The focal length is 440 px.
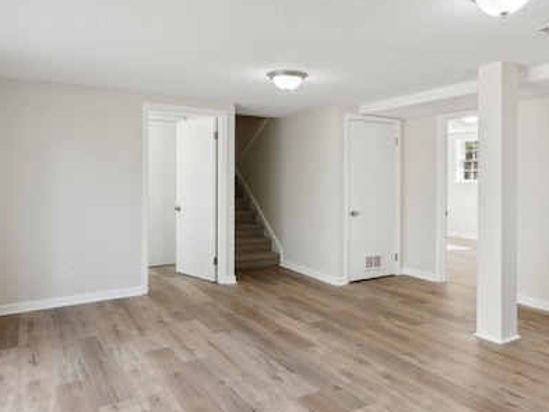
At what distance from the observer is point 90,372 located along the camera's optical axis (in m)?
3.09

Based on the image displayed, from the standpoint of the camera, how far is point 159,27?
2835 mm

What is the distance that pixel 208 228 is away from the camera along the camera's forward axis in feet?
18.5

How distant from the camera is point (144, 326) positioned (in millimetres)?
4006

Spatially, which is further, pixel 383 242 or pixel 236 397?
pixel 383 242

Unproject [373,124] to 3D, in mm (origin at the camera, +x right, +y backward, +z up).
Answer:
(1284, -5520, 1045)

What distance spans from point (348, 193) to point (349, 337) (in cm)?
222

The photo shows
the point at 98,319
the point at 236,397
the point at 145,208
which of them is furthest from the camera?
the point at 145,208

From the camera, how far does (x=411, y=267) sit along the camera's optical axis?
5754mm

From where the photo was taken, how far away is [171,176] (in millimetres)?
6794

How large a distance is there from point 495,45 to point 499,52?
18 cm

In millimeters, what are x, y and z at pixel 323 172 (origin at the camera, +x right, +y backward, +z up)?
(646, -5644, 438)

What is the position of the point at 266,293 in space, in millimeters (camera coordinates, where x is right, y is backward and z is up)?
(-78, -5056, -993)

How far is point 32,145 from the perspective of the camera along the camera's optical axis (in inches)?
180

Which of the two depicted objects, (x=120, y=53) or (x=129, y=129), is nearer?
(x=120, y=53)

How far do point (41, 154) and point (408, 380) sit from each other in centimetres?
399

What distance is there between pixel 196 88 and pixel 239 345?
8.71ft

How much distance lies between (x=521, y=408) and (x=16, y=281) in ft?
14.6

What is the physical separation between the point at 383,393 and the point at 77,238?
3.52 meters

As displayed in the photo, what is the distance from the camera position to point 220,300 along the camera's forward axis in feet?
15.7

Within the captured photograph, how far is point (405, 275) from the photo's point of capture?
18.9ft

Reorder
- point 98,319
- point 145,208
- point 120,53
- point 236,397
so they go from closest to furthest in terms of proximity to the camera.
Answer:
point 236,397 < point 120,53 < point 98,319 < point 145,208

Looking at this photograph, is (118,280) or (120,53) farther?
(118,280)
